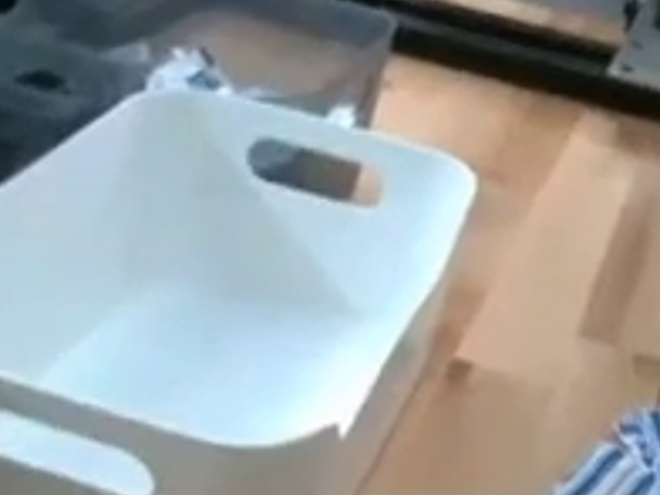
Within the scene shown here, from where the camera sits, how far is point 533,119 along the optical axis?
72.0cm

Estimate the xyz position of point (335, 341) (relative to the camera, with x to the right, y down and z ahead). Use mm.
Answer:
(3, 41, 471)

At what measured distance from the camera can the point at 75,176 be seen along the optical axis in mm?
417

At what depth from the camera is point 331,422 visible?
0.968 ft

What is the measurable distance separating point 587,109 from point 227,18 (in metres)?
0.251

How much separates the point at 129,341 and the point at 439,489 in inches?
5.62

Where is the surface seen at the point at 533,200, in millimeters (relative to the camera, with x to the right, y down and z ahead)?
(118, -26, 625)

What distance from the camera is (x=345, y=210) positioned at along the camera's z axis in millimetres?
472

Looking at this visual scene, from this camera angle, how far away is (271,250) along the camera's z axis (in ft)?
1.592

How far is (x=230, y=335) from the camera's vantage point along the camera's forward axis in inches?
18.26

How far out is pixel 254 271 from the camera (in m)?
0.489

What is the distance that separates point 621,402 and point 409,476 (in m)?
0.115

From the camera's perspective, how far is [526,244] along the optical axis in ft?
1.883

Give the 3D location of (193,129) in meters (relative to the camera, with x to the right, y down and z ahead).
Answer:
(-0.054, -0.047, 0.464)

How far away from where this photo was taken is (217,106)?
46.4cm

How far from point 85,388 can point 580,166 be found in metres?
0.365
